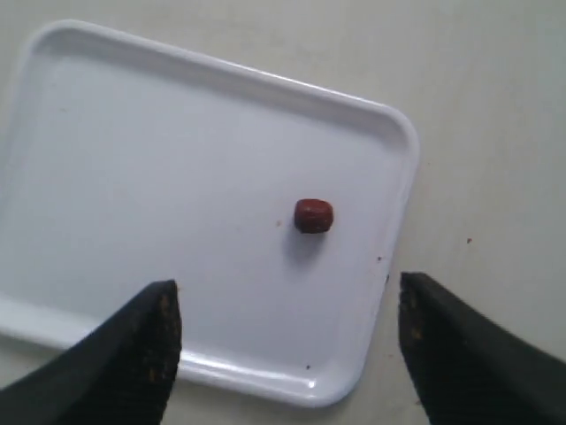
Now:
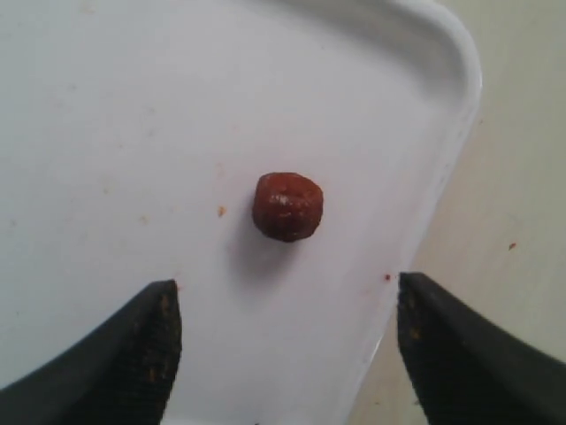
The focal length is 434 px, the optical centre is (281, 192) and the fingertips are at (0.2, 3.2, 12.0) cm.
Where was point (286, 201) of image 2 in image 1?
[310, 209]
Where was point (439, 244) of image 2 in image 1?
[414, 239]
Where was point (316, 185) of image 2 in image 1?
[328, 204]
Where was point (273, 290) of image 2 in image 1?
[310, 269]
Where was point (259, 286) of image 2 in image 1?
[302, 266]
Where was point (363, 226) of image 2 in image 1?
[361, 228]
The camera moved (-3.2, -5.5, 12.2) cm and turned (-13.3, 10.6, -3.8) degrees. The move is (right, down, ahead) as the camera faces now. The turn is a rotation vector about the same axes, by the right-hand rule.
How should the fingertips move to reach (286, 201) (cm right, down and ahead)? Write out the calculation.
Same point in image 1: (310, 209)
Lens distortion: small
With the camera's turn undone = (310, 209) rotated by (13.3, -10.6, 3.8) degrees = (231, 106)
Parallax in y = 106 - 201 = -95 px
Pixels from centre = 106 - 192 = -86 px
Depth = (focal length · move down - pixels from centre · move ahead) / parallax = (434 · (-5.5) - (-86) · 12.2) / (-95) = (-2387 - (-1049.2)) / (-95) = -1337.8 / (-95) = 14.1 cm
Right of the camera = (x - centre x) · depth / focal length = (286 - 281) · 14.1 / 434 = 0.2 cm
Down from the camera = (y - centre y) · depth / focal length = (201 - 192) · 14.1 / 434 = 0.3 cm
From the fingertips = (right, down, depth) - fingertips = (0.2, 0.3, 14.1) - (0.2, 3.2, 12.0) = (0.0, -2.9, 2.1) cm
Between the fingers? no
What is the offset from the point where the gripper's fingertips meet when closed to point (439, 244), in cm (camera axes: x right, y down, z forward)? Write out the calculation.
Same point in image 1: (414, 239)
Lens distortion: small
With the camera's turn undone = (414, 239) rotated by (13.3, -10.6, 3.8) degrees = (330, 144)
Parallax in x = 330 - 439 = -109 px
Pixels from centre = 330 - 281 = 49 px
Depth = (focal length · move right - pixels from centre · move ahead) / parallax = (434 · (-3.2) - 49 · 12.2) / (-109) = (-1388.8 - 597.8) / (-109) = -1986.6 / (-109) = 18.2 cm
Right of the camera = (x - centre x) · depth / focal length = (439 - 281) · 18.2 / 434 = 6.6 cm
Down from the camera = (y - centre y) · depth / focal length = (244 - 192) · 18.2 / 434 = 2.2 cm
From the fingertips = (right, down, depth) - fingertips = (6.6, 2.2, 18.2) - (0.2, 3.2, 12.0) = (6.4, -1.0, 6.2) cm
Between the fingers? no
